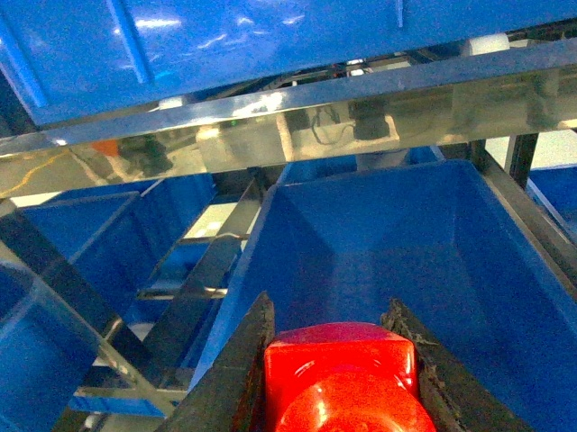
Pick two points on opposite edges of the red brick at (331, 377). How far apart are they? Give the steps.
True size ≈ 3.1 cm
Endpoints: (265, 377), (416, 377)
Size in pixels = 416 − 265 = 151 px
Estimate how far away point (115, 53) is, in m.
0.269
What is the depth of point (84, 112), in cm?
30.7
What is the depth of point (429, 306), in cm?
57.8
